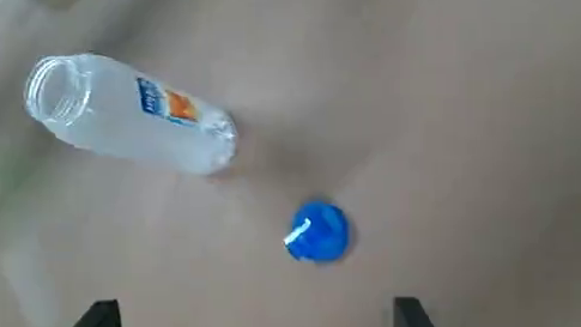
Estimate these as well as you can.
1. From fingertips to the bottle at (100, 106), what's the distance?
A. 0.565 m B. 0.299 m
B. 0.299 m
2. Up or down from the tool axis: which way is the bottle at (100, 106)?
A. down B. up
B. up
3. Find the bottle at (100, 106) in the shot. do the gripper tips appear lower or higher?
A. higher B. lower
B. lower
